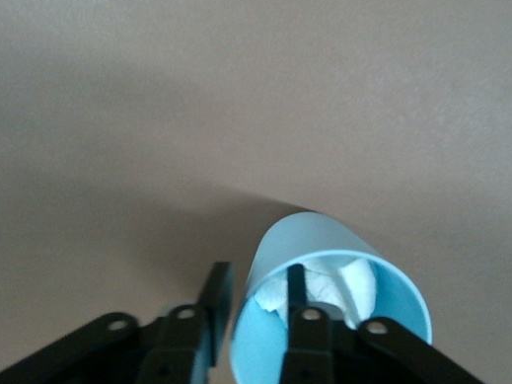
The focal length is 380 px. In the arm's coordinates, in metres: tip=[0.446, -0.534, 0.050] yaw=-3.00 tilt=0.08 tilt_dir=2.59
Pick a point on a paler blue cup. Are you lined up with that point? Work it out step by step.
Paler blue cup: at (304, 235)
Going straight down, the gripper lands at: (258, 252)
Gap right in the image ≈ 0.021 m
Gap up in the image ≈ 0.025 m
Image right, in the arm's axes = (cos(yaw), sin(yaw)) = (cos(-3.00), sin(-3.00)) = (-0.990, -0.141)
Image up, in the arm's axes = (-sin(yaw), cos(yaw)) = (0.141, -0.990)
Move = gap right × image right + gap up × image up = 0.021 × (-0.990, -0.141) + 0.025 × (0.141, -0.990) = (-0.017, -0.028) m
Target = tip + move = (0.446, -0.534) + (-0.017, -0.028) = (0.429, -0.562) m
Length of the move = √((-0.017)² + (-0.028)²) = 0.033 m
Lined up (within 0.02 m)? 0.033 ≥ 0.02, so no
